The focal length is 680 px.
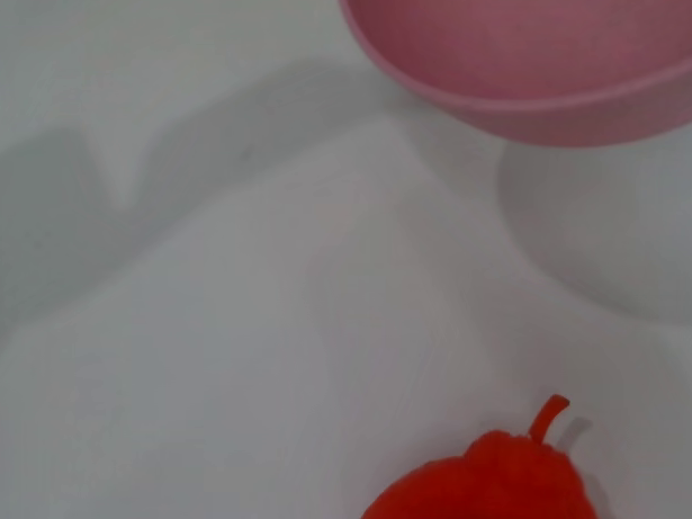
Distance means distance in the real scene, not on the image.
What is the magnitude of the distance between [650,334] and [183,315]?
0.170m

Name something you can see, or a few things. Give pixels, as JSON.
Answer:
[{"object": "orange", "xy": [483, 488]}, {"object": "pink bowl", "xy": [528, 55]}]

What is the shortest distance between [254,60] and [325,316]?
14.1 centimetres

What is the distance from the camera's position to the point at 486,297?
236 mm

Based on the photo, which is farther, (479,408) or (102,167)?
(102,167)

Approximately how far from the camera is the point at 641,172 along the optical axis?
238 mm

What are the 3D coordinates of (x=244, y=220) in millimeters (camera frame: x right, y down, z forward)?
(-42, -16, 280)

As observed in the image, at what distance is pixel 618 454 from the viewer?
208 mm

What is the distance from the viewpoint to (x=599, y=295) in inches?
8.88

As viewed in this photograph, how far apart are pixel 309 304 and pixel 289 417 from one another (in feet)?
0.137

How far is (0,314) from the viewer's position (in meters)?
0.299

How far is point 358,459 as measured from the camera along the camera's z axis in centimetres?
22.9

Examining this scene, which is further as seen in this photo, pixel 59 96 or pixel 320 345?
pixel 59 96

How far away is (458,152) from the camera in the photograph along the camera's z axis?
26.5 centimetres

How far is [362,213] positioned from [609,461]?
12.2cm

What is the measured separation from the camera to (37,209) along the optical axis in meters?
0.317

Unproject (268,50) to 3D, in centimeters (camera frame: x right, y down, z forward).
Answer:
(-3.7, -9.9, 32.3)
